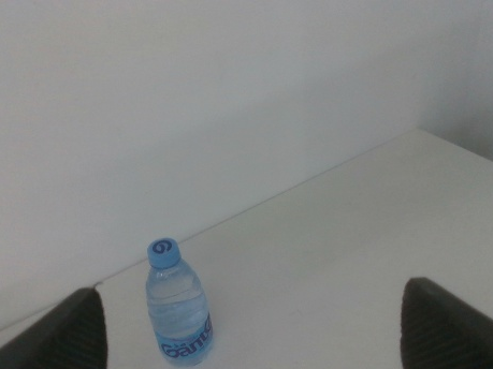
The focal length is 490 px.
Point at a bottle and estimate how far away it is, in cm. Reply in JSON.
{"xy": [177, 301], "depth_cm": 49.5}
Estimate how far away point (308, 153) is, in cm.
79.0
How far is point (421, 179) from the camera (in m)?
0.775
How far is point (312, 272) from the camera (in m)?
0.649
